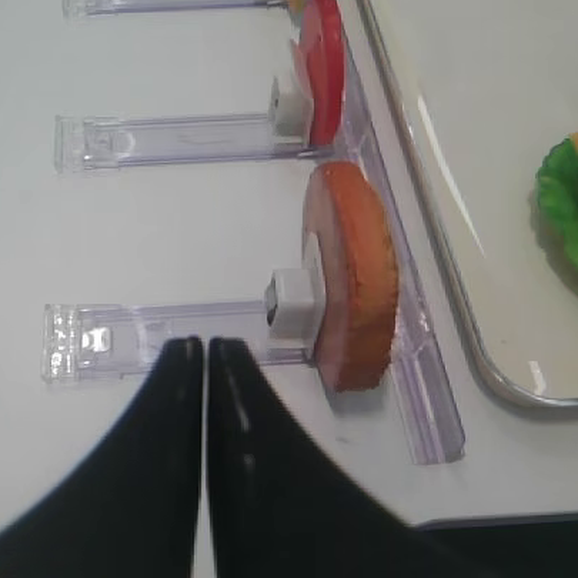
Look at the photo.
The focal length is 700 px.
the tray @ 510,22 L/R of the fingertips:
right
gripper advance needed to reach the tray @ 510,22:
379 millimeters
